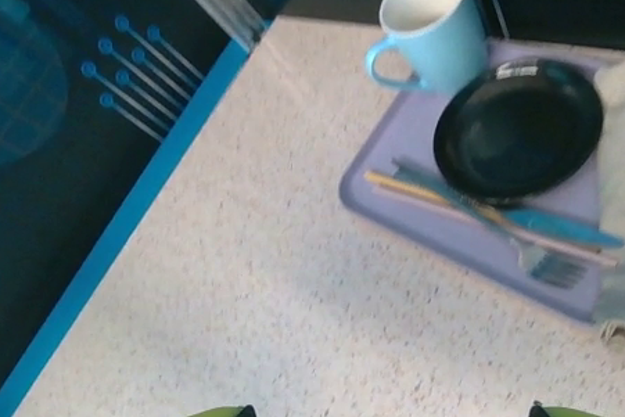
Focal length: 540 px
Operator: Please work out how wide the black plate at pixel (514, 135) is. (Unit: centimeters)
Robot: 14.7 cm
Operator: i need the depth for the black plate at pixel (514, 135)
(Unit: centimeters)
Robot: 48.6 cm
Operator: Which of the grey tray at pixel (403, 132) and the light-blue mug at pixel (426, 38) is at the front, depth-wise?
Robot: the light-blue mug
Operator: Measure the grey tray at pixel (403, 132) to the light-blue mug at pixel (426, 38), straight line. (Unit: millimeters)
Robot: 113 mm
